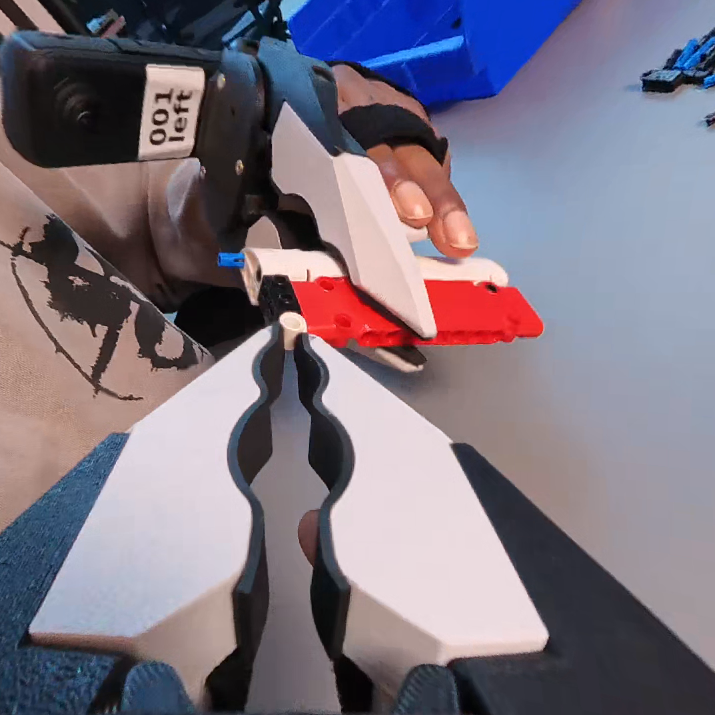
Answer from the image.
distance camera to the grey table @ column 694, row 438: 197 mm
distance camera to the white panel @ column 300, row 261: 169 mm
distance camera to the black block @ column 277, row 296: 152 mm
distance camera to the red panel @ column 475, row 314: 182 mm
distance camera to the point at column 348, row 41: 543 mm
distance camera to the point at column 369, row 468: 89 mm
